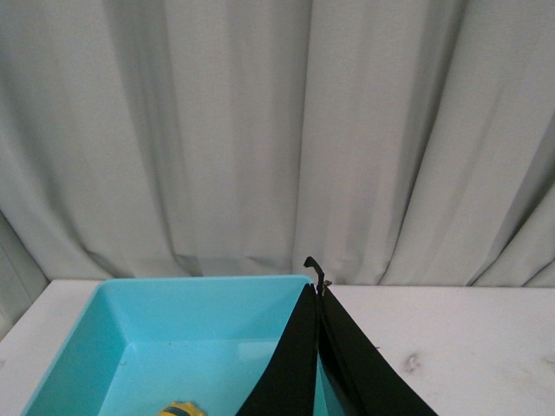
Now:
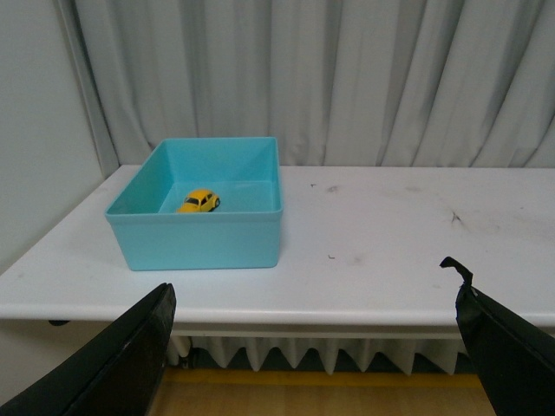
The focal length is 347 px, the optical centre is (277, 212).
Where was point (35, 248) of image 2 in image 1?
[32, 310]
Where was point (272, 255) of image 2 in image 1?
hidden
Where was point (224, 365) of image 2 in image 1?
hidden
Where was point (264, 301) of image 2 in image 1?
hidden
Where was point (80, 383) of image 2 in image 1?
on the gripper
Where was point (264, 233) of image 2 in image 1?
hidden
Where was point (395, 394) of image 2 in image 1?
out of view
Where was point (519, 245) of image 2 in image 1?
out of view
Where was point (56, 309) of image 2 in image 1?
hidden
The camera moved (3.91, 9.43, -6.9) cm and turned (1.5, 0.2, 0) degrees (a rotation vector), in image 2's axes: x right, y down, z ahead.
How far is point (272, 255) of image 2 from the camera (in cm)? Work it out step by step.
Match in image 1: hidden, so can't triangulate
Estimated depth ≈ 49.2 cm
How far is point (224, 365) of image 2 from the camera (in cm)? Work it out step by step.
Match in image 1: hidden, so can't triangulate
Estimated depth ≈ 93.7 cm
